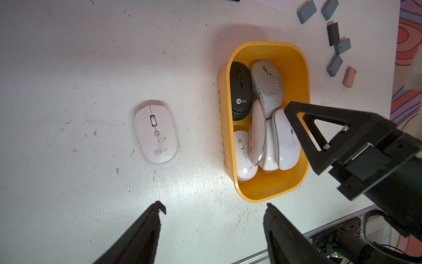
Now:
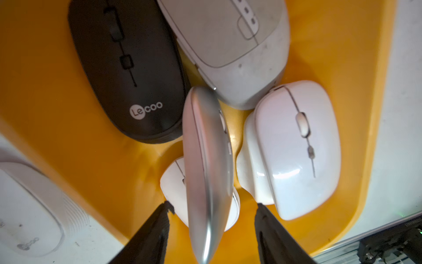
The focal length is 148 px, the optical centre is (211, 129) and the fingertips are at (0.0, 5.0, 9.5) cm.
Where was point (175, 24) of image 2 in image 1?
[256, 79]
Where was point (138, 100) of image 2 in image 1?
[240, 97]
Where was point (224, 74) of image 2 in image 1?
[267, 97]
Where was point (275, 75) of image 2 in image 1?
[279, 105]
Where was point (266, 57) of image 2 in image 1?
[279, 97]
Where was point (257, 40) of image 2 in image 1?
[278, 91]
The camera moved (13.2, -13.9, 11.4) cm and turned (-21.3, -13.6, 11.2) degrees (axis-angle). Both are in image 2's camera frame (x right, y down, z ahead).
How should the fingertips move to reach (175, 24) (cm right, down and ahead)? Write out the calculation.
In image 1: (256, 79)
Lens distortion: small
With the camera's turn undone = (256, 79) rotated by (21.3, 13.6, -11.2) degrees = (295, -23)
Disparity in x = 295 - 175 = 120 px
Pixels from centre = 295 - 211 = 84 px
Depth = (focal length * move right - pixels from centre * move ahead) / disparity = (148 * 13.2 - 84 * 11.4) / 120 = (1953.6 - 957.6) / 120 = 996 / 120 = 8.3 cm
Right of the camera ≈ -2.0 cm
Down from the camera ≈ -5.5 cm
Offset = (right, down, depth) - fingertips = (-2.0, -5.5, 8.3) - (0.0, 5.0, 9.5) = (-2.0, -10.5, -1.2) cm
Between the fingers? no
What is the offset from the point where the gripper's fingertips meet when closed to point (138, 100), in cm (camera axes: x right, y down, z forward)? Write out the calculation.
In image 1: (240, 97)
Lens distortion: small
With the camera's turn undone = (240, 97) rotated by (21.3, 13.6, -11.2) degrees = (273, 14)
Disparity in x = 273 - 138 = 135 px
Pixels from centre = 273 - 211 = 62 px
Depth = (focal length * move right - pixels from centre * move ahead) / disparity = (148 * 13.2 - 62 * 11.4) / 135 = (1953.6 - 706.8) / 135 = 1246.8 / 135 = 9.2 cm
Right of the camera = (x - centre x) * depth / focal length = (138 - 211) * 9.2 / 148 = -4.5 cm
Down from the camera = (y - centre y) * depth / focal length = (100 - 129) * 9.2 / 148 = -1.8 cm
Offset = (right, down, depth) - fingertips = (-4.5, -1.8, 9.2) - (0.0, 5.0, 9.5) = (-4.5, -6.8, -0.3) cm
Between the fingers? no
